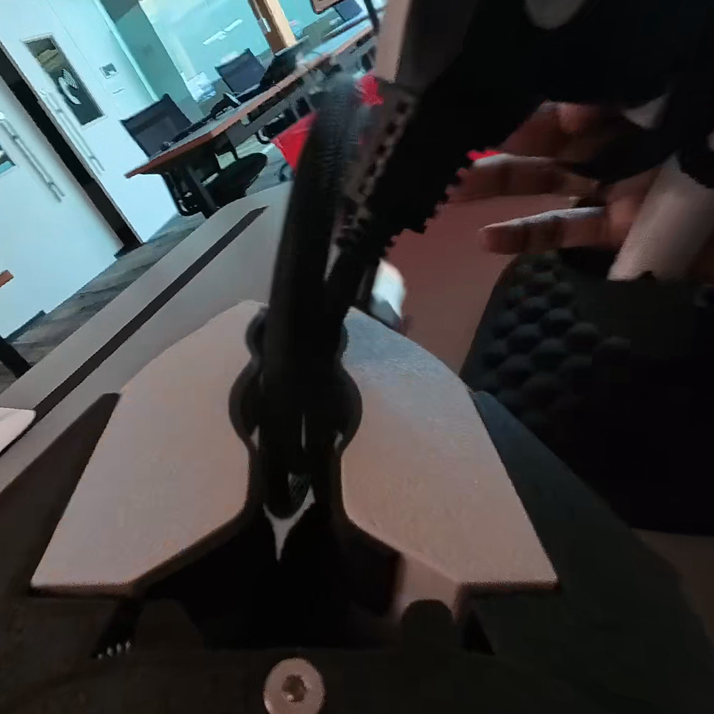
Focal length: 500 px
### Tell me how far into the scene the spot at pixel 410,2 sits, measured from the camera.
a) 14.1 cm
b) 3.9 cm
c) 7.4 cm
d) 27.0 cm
c) 7.4 cm

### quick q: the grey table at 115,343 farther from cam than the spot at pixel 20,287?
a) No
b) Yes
a) No

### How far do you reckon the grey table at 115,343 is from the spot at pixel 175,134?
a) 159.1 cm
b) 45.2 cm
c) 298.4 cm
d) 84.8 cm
c) 298.4 cm

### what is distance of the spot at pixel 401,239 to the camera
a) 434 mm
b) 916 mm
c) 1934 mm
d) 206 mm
a) 434 mm

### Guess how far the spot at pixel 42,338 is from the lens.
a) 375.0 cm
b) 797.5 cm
a) 375.0 cm

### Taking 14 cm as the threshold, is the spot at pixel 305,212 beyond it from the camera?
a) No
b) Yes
a) No

